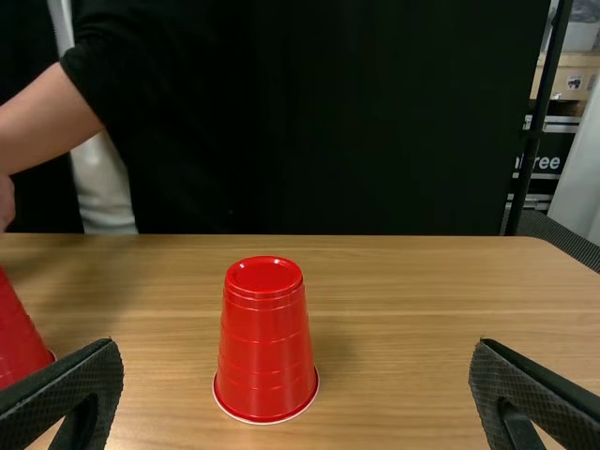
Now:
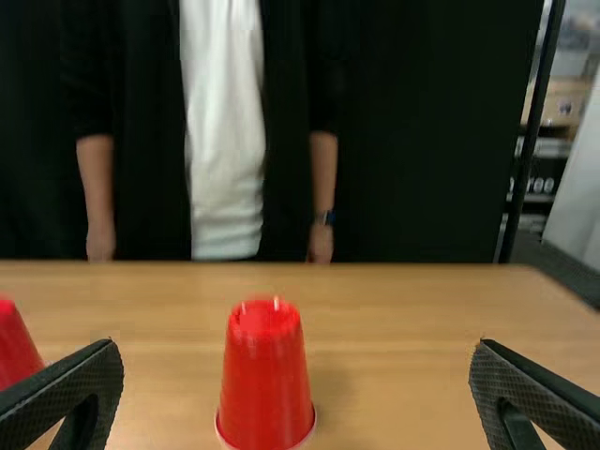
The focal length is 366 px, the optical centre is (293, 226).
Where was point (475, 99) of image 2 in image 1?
[485, 66]
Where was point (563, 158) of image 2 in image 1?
[571, 134]
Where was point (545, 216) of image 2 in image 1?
[550, 195]
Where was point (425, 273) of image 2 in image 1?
[430, 243]
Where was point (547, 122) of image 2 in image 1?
[556, 96]
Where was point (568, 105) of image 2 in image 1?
[577, 80]
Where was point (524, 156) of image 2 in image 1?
[533, 129]
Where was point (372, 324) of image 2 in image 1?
[377, 293]
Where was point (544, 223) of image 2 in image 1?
[549, 202]
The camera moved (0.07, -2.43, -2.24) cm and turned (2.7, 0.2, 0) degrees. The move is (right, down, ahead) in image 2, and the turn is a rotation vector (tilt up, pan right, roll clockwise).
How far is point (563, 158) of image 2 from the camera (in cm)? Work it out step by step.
Same point in image 1: (571, 134)
Lens distortion: small
With the camera's turn undone = (571, 134) rotated by (-2.7, -0.2, 0) degrees = (566, 152)
Shift in y = 152 − 158 = -6 px, too small to triangulate
Depth by eye ≈ 215.6 cm
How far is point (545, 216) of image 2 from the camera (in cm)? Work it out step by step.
Same point in image 1: (550, 195)
Lens distortion: small
With the camera's turn undone = (550, 195) rotated by (-2.7, -0.2, 0) degrees = (547, 212)
Shift in y = 212 − 216 = -4 px, too small to triangulate
Depth by eye ≈ 226.9 cm
